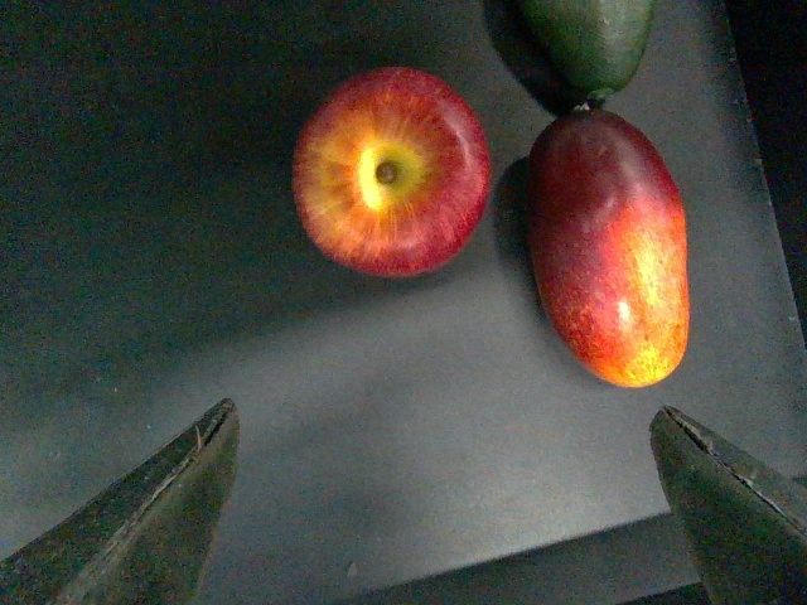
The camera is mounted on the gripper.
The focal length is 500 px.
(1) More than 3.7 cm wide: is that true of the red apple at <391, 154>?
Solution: Yes
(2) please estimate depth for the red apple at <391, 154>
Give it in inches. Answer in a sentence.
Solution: The red apple at <391, 154> is at a depth of 6.9 in.
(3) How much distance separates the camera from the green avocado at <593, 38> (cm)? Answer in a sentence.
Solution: From where the picture was taken, the green avocado at <593, 38> is about 20.2 cm away.
